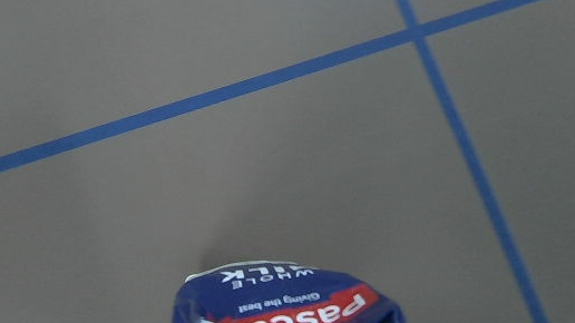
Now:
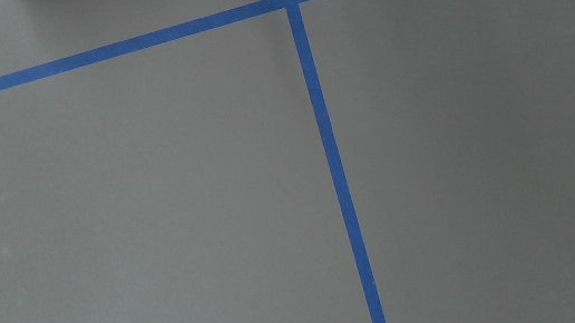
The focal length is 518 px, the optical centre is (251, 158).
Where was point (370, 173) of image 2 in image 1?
out of view
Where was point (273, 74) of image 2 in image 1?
out of view
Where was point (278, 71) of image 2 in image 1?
out of view
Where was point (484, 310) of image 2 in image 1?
out of view
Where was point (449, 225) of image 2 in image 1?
out of view
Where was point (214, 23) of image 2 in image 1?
out of view
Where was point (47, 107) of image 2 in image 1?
out of view
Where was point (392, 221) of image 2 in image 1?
out of view
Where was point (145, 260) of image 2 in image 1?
out of view
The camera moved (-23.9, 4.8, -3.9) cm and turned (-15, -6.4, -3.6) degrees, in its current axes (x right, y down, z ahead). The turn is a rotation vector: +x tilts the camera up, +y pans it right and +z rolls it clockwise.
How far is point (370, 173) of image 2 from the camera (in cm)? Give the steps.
Same point in image 1: out of view, so can't triangulate
Depth by eye: about 38.6 cm
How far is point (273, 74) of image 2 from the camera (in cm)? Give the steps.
Same point in image 1: out of view, so can't triangulate
Depth by eye: about 38.3 cm
